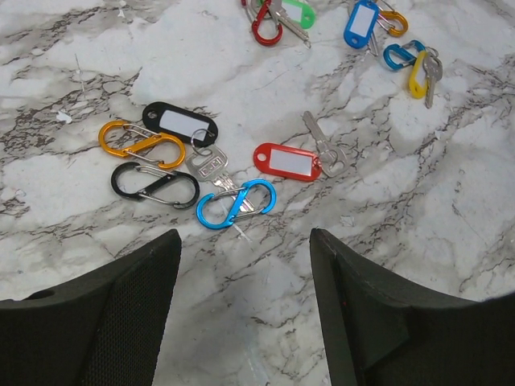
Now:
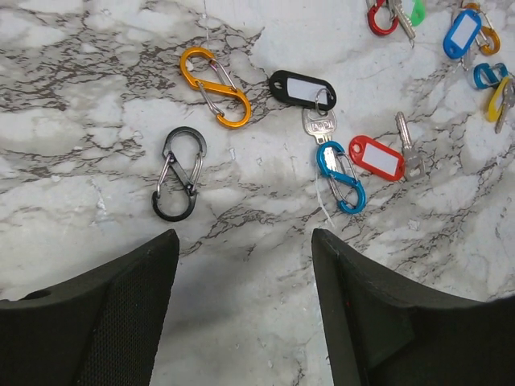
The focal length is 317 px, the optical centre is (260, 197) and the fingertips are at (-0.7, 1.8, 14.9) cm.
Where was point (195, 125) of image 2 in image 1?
[80, 172]
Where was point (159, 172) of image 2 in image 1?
[47, 224]
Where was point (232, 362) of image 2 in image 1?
out of view
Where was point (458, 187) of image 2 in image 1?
[394, 172]
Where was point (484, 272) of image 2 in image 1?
[449, 255]
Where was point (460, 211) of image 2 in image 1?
[403, 195]
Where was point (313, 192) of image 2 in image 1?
[219, 210]
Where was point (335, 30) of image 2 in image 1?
[218, 52]
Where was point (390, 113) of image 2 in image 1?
[296, 115]
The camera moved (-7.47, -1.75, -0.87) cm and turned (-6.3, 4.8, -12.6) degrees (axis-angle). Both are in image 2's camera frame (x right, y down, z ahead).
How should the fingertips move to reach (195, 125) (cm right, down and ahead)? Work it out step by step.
Match in image 1: (80, 172)
Lens distortion: small
Corrected for the turn = (80, 172) rotated by (6.3, -4.8, 12.6) degrees = (53, 89)
Parallax in x = 53 − 195 = -142 px
Pixels from centre = 53 − 260 = -207 px
Depth = (focal length × move right − pixels from centre × move ahead) ÷ parallax = (317 × (-7.47) − (-207) × (-0.87)) ÷ (-142) = (-2367.99 − 180.09) ÷ (-142) = -2548.08 ÷ (-142) = 17.9 cm
Right of the camera = (x − centre x) × depth ÷ focal length = (195 − 260) × 17.9 ÷ 317 = -3.7 cm
Down from the camera = (y − centre y) × depth ÷ focal length = (125 − 197) × 17.9 ÷ 317 = -4.1 cm
From the fingertips = (right, down, depth) − fingertips = (-3.7, -4.1, 17.9) − (-0.7, 1.8, 14.9) = (-3.0, -5.9, 3.0) cm
Would the fingertips close on that exact spot? no
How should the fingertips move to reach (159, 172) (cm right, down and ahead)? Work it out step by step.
Match in image 1: (47, 224)
Lens distortion: small
Corrected for the turn = (47, 224) rotated by (6.3, -4.8, 12.6) degrees = (8, 137)
Parallax in x = 8 − 159 = -151 px
Pixels from centre = 8 − 260 = -252 px
Depth = (focal length × move right − pixels from centre × move ahead) ÷ parallax = (317 × (-7.47) − (-252) × (-0.87)) ÷ (-151) = (-2367.99 − 219.24) ÷ (-151) = -2587.23 ÷ (-151) = 17.1 cm
Right of the camera = (x − centre x) × depth ÷ focal length = (159 − 260) × 17.1 ÷ 317 = -5.4 cm
Down from the camera = (y − centre y) × depth ÷ focal length = (172 − 197) × 17.1 ÷ 317 = -1.3 cm
From the fingertips = (right, down, depth) − fingertips = (-5.4, -1.3, 17.1) − (-0.7, 1.8, 14.9) = (-4.7, -3.1, 2.2) cm
Would the fingertips close on that exact spot? no
